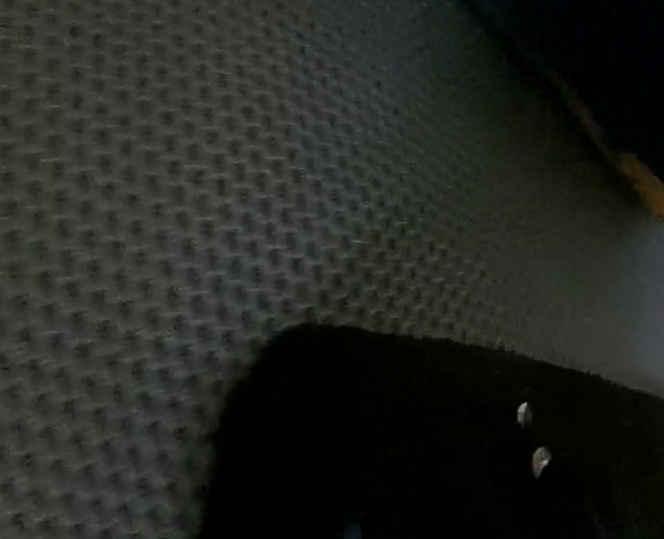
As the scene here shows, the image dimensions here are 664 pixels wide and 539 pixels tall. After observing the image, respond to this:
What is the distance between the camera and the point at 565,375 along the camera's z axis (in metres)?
0.194

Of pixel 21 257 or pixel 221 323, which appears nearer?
pixel 21 257

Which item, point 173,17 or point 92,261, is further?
point 173,17

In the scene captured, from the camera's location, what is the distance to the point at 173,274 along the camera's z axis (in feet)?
0.418

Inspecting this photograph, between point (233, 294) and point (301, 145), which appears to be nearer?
point (233, 294)

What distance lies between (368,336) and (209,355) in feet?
0.147

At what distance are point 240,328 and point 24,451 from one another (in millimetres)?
56

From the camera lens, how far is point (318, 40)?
0.170m

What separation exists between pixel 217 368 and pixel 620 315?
0.663ft

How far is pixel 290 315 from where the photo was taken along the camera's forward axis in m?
0.144

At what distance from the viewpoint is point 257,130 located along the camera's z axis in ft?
0.492

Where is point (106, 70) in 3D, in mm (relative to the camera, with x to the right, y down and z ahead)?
(-54, -46, 126)

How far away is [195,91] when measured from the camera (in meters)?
0.141

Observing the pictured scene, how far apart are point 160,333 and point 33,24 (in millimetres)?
77

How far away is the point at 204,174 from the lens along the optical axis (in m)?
0.138

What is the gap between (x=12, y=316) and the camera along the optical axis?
103 millimetres

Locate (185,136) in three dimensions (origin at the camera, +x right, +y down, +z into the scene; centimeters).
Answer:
(-3.5, -3.1, 13.6)
